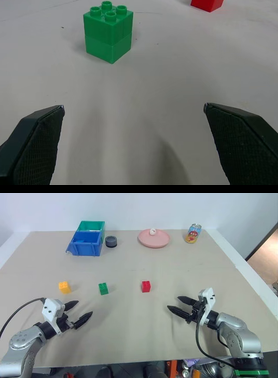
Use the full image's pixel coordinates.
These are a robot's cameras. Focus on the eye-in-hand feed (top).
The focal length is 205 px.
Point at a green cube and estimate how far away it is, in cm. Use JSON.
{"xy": [108, 33], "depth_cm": 16.3}
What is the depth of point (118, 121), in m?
0.138
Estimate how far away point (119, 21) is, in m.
0.163
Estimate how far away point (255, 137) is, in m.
0.066
